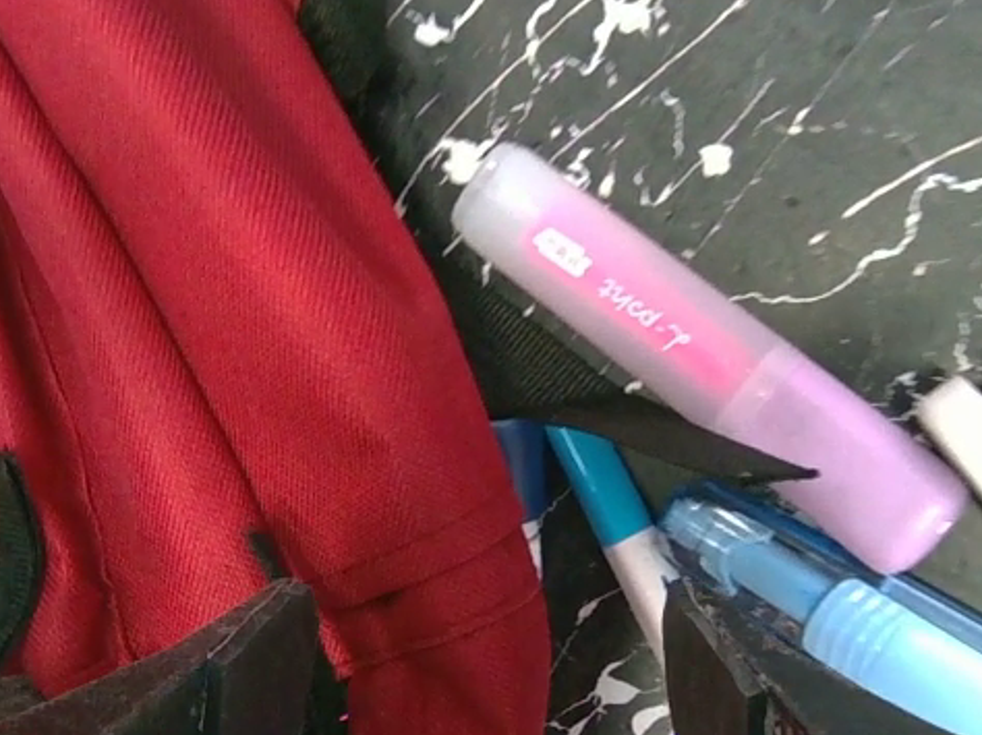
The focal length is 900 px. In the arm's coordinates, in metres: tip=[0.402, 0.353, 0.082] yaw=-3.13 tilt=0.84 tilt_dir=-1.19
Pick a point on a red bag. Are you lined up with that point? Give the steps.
Red bag: at (27, 230)
Where the gripper would land, going straight down: (492, 595)
Offset right in the picture ≈ -0.080 m
Offset up in the picture ≈ 0.062 m
Picture right, in the arm's axes = (cos(yaw), sin(yaw)) = (cos(-3.13), sin(-3.13)) = (-1.000, -0.012)
Picture up, in the arm's axes = (-sin(yaw), cos(yaw)) = (0.012, -1.000)
Move = offset right × picture right + offset up × picture up = -0.080 × (-1.000, -0.012) + 0.062 × (0.012, -1.000) = (0.081, -0.061) m
New position = tip + move = (0.402, 0.353) + (0.081, -0.061) = (0.483, 0.292) m
Length of the move = √(0.081² + (-0.061)²) = 0.101 m
Lined up (within 0.02 m)? 0.101 ≥ 0.02, so no
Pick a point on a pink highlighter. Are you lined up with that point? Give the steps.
Pink highlighter: at (637, 303)
Where the gripper would land, going straight down: (492, 595)
Offset right in the picture ≈ 0.015 m
Offset up in the picture ≈ 0.052 m
Picture right, in the arm's axes = (cos(yaw), sin(yaw)) = (cos(-3.13), sin(-3.13)) = (-1.000, -0.012)
Picture up, in the arm's axes = (-sin(yaw), cos(yaw)) = (0.012, -1.000)
Move = offset right × picture right + offset up × picture up = 0.015 × (-1.000, -0.012) + 0.052 × (0.012, -1.000) = (-0.014, -0.052) m
New position = tip + move = (0.402, 0.353) + (-0.014, -0.052) = (0.388, 0.301) m
Length of the move = √((-0.014)² + (-0.052)²) = 0.054 m
Lined up (within 0.02 m)? 0.054 ≥ 0.02, so no
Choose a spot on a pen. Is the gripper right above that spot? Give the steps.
Pen: at (869, 638)
Where the gripper would land, going straight down: (492, 595)
Offset right in the picture ≈ 0.060 m
Offset up in the picture ≈ -0.014 m
Picture right, in the arm's axes = (cos(yaw), sin(yaw)) = (cos(-3.13), sin(-3.13)) = (-1.000, -0.012)
Picture up, in the arm's axes = (-sin(yaw), cos(yaw)) = (0.012, -1.000)
Move = offset right × picture right + offset up × picture up = 0.060 × (-1.000, -0.012) + (-0.014) × (0.012, -1.000) = (-0.060, 0.013) m
New position = tip + move = (0.402, 0.353) + (-0.060, 0.013) = (0.342, 0.366) m
Length of the move = √((-0.060)² + 0.013²) = 0.061 m
Lined up (within 0.02 m)? 0.061 ≥ 0.02, so no
